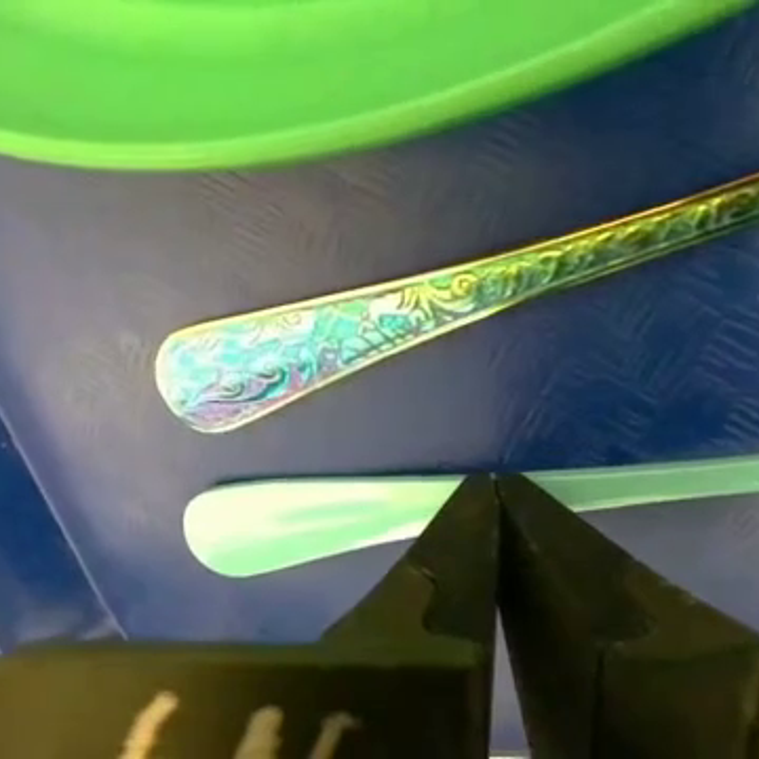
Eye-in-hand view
**I need the offset from my fingertips to the spoon at 593,502 along my own left/right, up/down and forward/back axes. (in meters) Leave out the unit. Use signs: + is left and down and forward.**
[-0.017, +0.002, +0.002]

**Along the hand's own axes, what displacement gets it to the fork at 464,285 in meters? Leave out the unit. Positive means left and down and forward.**
[+0.005, -0.033, +0.007]

